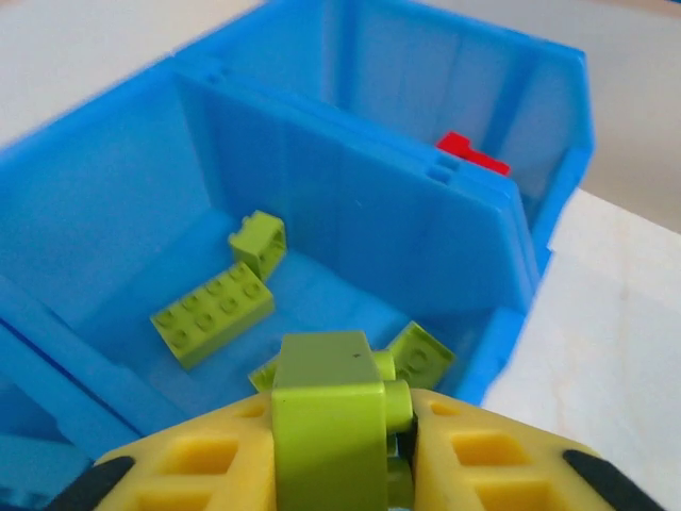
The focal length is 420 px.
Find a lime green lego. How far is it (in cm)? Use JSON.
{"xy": [325, 421], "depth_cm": 7.0}
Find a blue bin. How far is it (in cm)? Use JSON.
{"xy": [351, 181], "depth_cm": 21.3}
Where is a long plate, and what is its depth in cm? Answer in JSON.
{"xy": [213, 312], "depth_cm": 24.2}
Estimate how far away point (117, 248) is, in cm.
24.9
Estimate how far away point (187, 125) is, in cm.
24.7
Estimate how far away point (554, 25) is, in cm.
32.6
